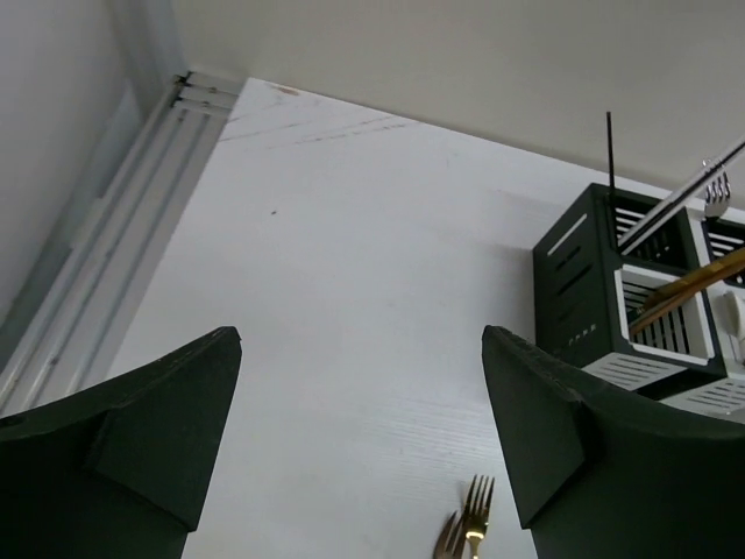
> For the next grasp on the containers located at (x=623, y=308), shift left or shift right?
right
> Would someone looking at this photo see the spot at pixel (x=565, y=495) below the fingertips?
yes
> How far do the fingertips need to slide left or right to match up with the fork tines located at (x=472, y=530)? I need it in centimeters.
9.2 centimeters to the right
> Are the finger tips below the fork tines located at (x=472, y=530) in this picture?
no
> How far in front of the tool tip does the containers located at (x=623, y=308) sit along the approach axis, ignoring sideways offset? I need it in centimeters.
~15.0 centimeters
